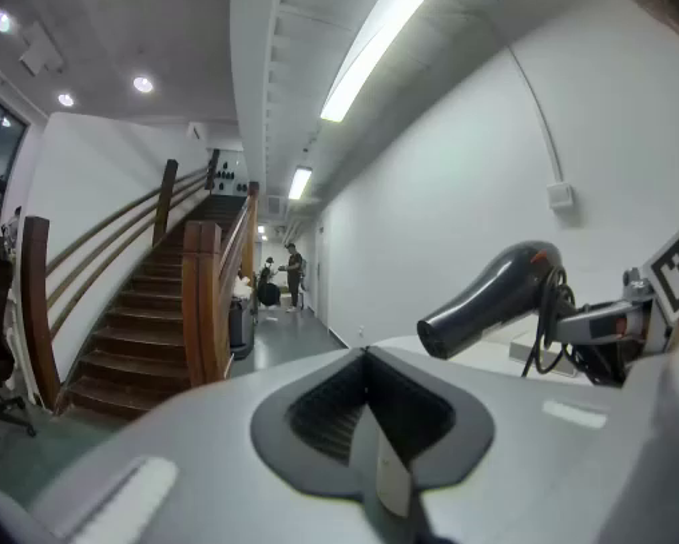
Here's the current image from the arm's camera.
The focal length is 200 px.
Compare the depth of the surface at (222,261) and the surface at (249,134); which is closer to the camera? The closer one is the surface at (222,261).
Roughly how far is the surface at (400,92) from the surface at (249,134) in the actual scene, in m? approx 1.48m
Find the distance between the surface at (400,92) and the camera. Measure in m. The depth is 1.30m.
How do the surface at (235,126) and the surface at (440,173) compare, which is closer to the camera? The surface at (440,173) is the nearer one.
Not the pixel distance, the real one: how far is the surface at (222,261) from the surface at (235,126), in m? Straight line: 3.74m.
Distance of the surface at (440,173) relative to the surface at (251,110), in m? I'd say 1.57m.
